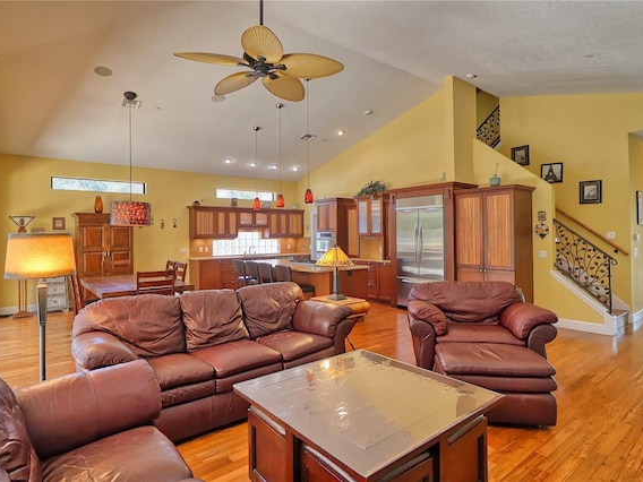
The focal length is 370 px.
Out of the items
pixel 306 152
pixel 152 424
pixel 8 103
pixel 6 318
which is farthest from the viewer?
pixel 306 152

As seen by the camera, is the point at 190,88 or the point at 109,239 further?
the point at 109,239

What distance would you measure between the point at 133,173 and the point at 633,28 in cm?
825

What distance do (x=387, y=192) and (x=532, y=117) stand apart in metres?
2.81

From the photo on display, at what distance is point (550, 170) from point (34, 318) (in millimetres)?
9156

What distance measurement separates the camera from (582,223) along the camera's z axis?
20.5 feet

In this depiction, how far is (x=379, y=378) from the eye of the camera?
2365mm

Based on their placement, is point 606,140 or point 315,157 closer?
point 606,140

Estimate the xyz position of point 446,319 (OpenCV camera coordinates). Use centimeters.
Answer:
(117, 74, 352)

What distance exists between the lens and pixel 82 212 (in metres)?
7.29

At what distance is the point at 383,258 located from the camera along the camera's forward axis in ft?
24.8

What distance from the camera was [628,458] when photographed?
7.68 feet

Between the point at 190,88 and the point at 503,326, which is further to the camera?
the point at 190,88

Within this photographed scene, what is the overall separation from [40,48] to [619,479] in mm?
6247

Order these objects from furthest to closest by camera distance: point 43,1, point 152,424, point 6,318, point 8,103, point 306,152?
point 306,152 > point 6,318 > point 8,103 > point 43,1 > point 152,424

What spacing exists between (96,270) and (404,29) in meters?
6.61

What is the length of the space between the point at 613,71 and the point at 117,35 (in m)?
6.00

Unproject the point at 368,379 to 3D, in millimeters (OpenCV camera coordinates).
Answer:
(293, 868, 2349)

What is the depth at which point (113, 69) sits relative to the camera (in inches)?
188

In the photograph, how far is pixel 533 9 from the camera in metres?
3.53

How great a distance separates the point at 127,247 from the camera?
293 inches

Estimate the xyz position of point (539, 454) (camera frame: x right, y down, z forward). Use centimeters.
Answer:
(139, 136, 240)

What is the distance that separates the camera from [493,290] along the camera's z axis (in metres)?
3.76
